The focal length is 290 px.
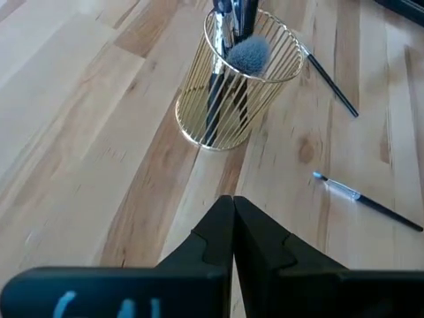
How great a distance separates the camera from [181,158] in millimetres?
263

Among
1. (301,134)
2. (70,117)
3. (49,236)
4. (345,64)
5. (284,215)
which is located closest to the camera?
(49,236)

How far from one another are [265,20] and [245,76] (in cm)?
7.3

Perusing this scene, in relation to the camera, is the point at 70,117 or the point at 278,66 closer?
the point at 278,66

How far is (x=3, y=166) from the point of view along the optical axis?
0.214m

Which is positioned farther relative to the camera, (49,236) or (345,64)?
(345,64)

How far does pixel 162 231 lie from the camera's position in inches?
9.00

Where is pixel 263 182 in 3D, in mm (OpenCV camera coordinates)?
(50, 23, 278)

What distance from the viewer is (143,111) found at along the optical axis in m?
0.275

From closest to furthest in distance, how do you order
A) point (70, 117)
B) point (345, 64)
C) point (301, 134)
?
1. point (70, 117)
2. point (301, 134)
3. point (345, 64)

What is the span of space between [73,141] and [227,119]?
0.131 metres

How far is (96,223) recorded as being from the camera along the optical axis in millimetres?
216

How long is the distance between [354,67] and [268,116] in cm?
19.4

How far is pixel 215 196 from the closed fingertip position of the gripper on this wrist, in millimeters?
147

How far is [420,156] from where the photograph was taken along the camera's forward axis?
368mm

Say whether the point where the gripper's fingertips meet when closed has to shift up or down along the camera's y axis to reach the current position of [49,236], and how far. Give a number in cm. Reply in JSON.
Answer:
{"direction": "down", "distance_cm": 3.5}

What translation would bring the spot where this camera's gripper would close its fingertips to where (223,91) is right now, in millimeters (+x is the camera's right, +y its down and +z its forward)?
(-1, -70, 103)

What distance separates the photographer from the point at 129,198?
23.2cm

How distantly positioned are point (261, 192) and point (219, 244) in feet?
0.689

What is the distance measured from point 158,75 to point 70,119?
0.100 metres

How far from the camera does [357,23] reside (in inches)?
18.91

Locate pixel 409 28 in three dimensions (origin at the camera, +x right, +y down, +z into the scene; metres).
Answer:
(0.367, -0.242, 0.530)

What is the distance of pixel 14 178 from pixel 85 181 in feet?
0.163

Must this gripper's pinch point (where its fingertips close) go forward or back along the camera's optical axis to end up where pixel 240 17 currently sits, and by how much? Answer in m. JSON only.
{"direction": "forward", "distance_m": 0.079}

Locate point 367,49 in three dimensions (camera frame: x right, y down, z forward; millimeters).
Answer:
(244, -172, 450)

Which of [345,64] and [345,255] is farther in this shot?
[345,64]

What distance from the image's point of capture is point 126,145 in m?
0.253
